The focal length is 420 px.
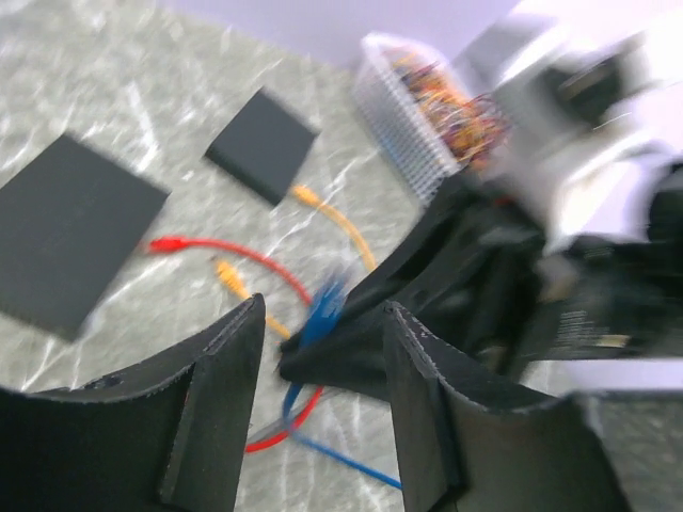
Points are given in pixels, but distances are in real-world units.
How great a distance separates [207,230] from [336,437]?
9.59 inches

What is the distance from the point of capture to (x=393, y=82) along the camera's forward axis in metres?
0.64

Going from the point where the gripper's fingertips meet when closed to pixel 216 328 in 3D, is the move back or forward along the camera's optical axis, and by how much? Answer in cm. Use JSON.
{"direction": "back", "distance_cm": 3.6}

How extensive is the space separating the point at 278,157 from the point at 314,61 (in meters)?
0.33

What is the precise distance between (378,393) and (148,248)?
0.27 metres

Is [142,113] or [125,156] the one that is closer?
[125,156]

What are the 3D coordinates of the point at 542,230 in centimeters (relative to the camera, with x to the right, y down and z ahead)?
(7.3, -1.0, 15.0)

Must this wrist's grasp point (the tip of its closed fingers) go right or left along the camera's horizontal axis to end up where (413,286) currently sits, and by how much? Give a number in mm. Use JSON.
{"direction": "right", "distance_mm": 36}

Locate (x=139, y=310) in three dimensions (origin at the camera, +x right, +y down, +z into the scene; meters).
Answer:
(-0.169, 0.044, 0.350)

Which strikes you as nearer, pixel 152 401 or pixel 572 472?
pixel 572 472

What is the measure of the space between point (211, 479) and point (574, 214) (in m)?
0.14

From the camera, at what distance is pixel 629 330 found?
17.2cm

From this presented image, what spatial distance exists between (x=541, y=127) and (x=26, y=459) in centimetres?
15.6

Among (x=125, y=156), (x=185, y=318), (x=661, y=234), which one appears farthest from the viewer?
(x=125, y=156)

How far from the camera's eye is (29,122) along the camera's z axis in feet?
1.22

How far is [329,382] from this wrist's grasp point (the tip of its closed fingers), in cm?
6.0

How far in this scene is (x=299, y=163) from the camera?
1.749 feet

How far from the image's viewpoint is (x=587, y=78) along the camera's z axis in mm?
126

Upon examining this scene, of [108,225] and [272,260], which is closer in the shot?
[108,225]

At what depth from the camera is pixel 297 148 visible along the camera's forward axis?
1.787 feet

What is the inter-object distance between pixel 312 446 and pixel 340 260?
22.6 centimetres

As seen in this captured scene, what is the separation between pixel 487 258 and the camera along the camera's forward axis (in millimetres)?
152

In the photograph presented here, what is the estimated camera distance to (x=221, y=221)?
0.45 meters

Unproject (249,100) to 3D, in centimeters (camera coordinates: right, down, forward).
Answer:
(-11.7, -20.3, 53.5)

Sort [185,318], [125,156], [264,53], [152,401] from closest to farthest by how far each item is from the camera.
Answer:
[152,401] < [185,318] < [125,156] < [264,53]

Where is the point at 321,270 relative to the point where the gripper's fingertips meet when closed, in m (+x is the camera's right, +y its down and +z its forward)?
(-0.016, -0.004, 0.352)

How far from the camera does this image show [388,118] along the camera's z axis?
0.68 m
